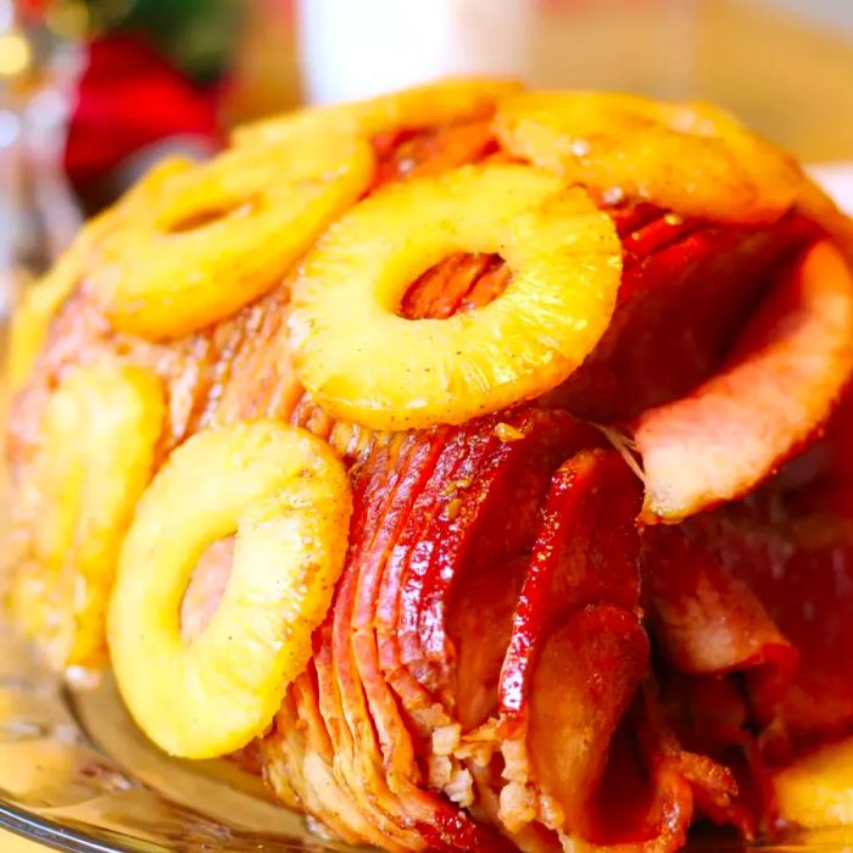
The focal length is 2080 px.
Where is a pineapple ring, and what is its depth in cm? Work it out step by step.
Position in the image: (256, 594)
Edges: (168, 752), (283, 425)
Apparent size = √((283 − 168)² + (752 − 425)²) = 347 px
Actual size ≈ 8.2 cm
Depth = focal length × actual size / apparent size = 2080 × 8.2 / 347 = 49.2 cm
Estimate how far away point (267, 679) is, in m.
0.479
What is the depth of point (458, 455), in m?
0.478
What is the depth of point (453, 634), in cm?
46.6
